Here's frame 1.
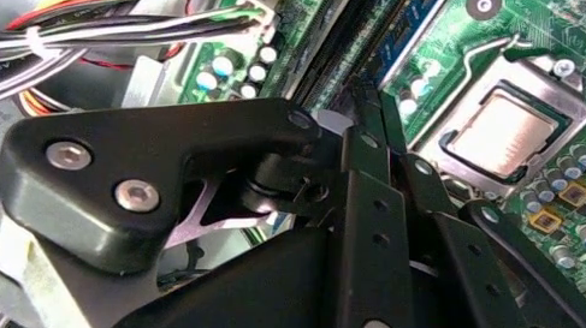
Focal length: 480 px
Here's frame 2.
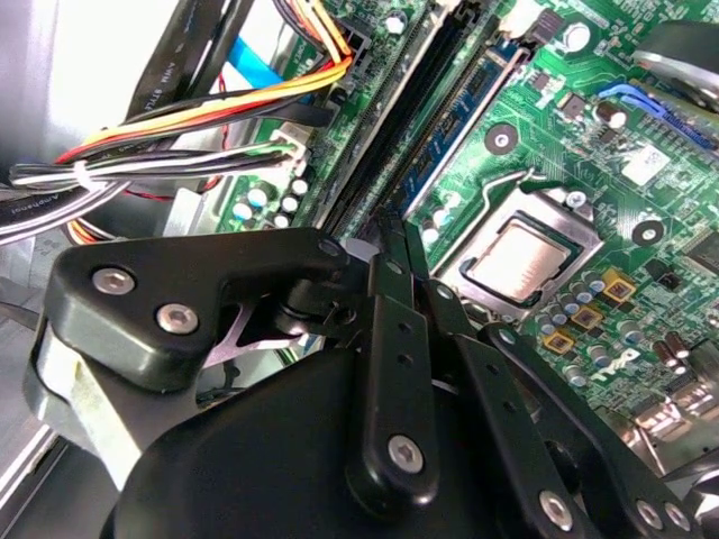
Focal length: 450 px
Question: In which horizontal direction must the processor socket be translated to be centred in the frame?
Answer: Left.

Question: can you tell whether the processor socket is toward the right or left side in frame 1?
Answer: Right.

